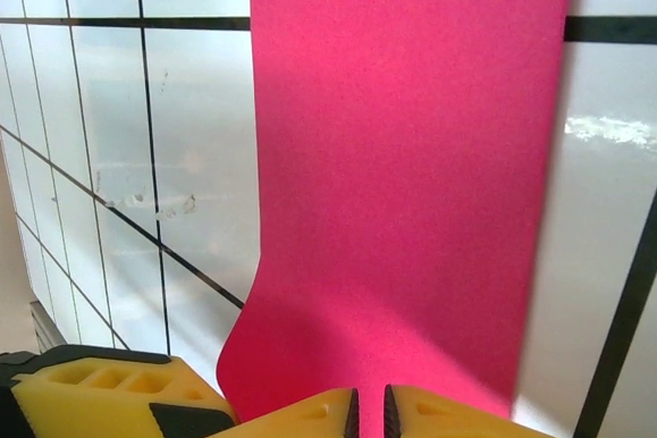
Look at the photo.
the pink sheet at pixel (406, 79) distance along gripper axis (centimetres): 3.7
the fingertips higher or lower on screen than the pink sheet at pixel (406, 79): lower
